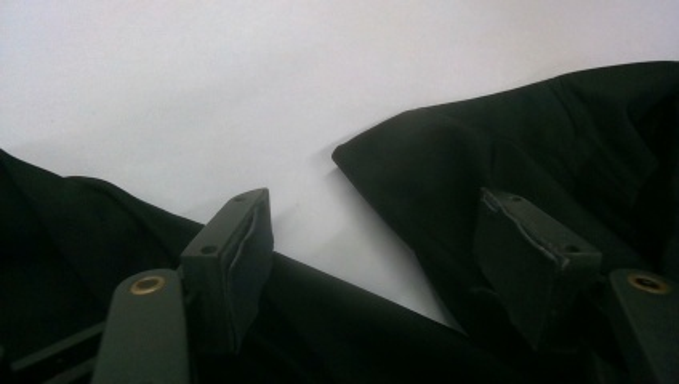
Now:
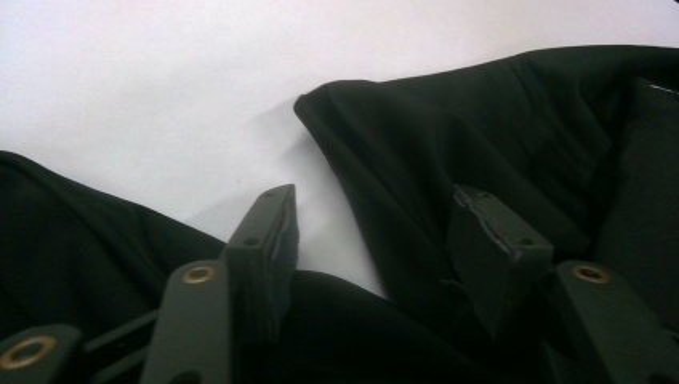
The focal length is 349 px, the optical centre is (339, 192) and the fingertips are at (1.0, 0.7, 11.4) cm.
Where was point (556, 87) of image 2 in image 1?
[600, 108]
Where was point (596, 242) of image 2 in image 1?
[658, 269]
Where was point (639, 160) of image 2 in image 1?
out of view
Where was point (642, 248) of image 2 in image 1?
out of view
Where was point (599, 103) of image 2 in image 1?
[644, 125]
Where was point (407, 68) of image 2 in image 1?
[449, 92]
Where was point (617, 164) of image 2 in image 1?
[669, 189]
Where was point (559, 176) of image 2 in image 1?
[606, 200]
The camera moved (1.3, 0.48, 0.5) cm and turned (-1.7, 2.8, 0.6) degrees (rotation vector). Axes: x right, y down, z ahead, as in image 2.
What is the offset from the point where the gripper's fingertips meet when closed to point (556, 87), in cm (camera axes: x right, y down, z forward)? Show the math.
Match in image 1: (600, 108)
Lens distortion: small
With the camera's turn undone = (600, 108) rotated by (1.7, -2.8, -0.6) degrees = (575, 97)
Disparity in x = 575 - 556 = 19 px
Pixels from centre = 575 - 339 = 236 px
Depth = (focal length * move right - pixels from centre * move ahead) / disparity = (349 * 1.3 - 236 * 0.5) / 19 = (453.7 - 118) / 19 = 335.7 / 19 = 17.7 cm
Right of the camera = (x - centre x) * depth / focal length = (556 - 339) * 17.7 / 349 = 11.0 cm
Down from the camera = (y - centre y) * depth / focal length = (87 - 192) * 17.7 / 349 = -5.3 cm
Offset = (right, down, depth) - fingertips = (11.0, -5.3, 17.7) - (1.0, 0.7, 11.4) = (10.0, -6.0, 6.3) cm
Is that point where the fingertips would close? no
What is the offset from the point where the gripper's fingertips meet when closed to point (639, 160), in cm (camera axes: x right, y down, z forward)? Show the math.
Match in image 1: out of view, so can't triangulate
Depth ~ 16.7 cm
Right of the camera = (x - centre x) * depth / focal length = (639 - 339) * 16.7 / 349 = 14.4 cm
Down from the camera = (y - centre y) * depth / focal length = (160 - 192) * 16.7 / 349 = -1.5 cm
Offset = (right, down, depth) - fingertips = (14.4, -1.5, 16.7) - (1.0, 0.7, 11.4) = (13.4, -2.2, 5.3) cm
Is that point where the fingertips would close? no
